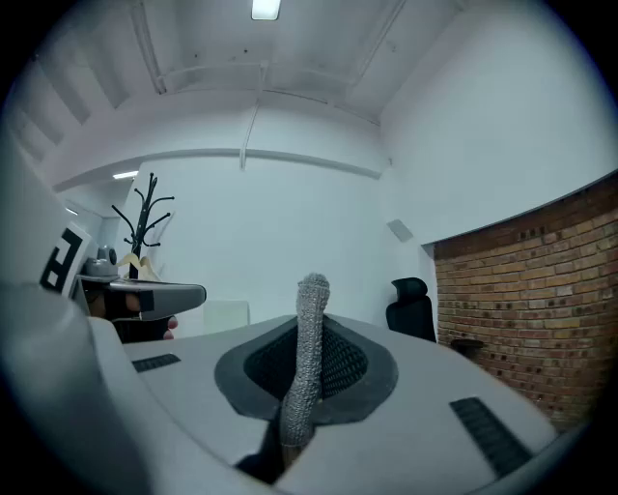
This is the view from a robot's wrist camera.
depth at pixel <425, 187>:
1017 mm
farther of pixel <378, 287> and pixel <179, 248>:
Pixel <378, 287>
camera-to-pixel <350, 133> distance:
1334 mm
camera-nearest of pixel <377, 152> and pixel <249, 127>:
Pixel <249, 127>
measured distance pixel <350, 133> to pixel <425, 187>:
956 mm
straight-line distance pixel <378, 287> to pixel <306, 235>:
708 mm
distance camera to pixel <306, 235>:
1045 mm
